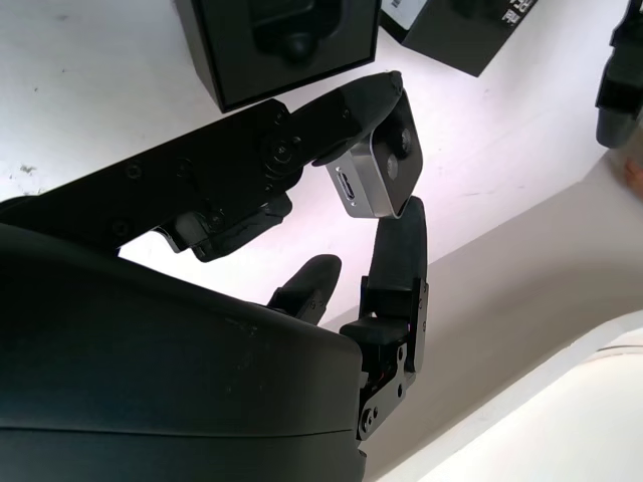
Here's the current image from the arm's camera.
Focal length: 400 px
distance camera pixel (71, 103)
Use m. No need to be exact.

approx. 0.19 m

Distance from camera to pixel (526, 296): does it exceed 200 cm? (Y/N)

N

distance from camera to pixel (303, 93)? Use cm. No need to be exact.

approx. 25 cm

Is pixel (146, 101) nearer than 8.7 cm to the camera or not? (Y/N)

N

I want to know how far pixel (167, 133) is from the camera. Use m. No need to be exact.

approx. 0.22 m

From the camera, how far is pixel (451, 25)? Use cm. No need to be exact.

approx. 22 cm

